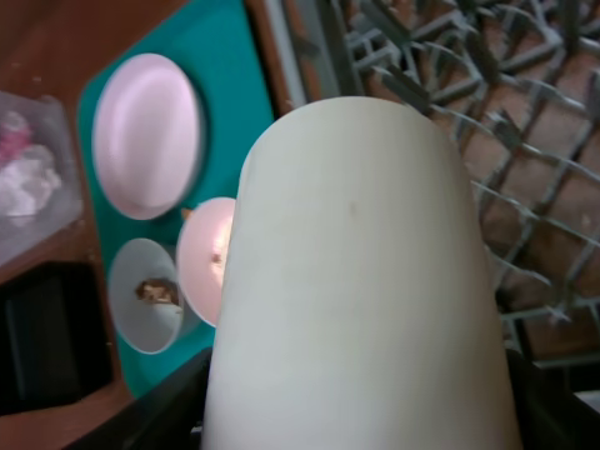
The real-world length of the pink bowl comes to approximately 10.6 cm.
The width of the pink bowl is 3.8 cm.
Straight-line distance, the teal tray at column 201, row 38 to the pink bowl at column 206, row 225: 21.0 cm.
